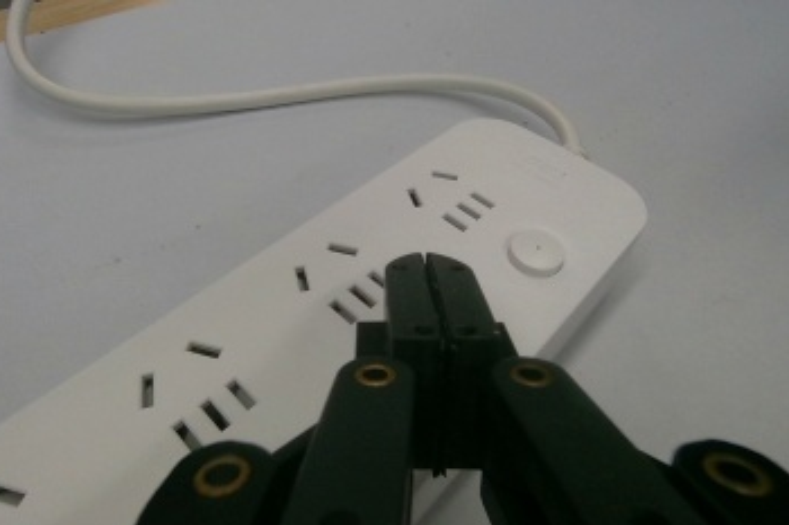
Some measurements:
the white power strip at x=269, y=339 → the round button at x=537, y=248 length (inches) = 2.8
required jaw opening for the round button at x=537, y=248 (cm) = 1.4
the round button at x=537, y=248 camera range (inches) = 5.0
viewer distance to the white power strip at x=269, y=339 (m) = 0.110
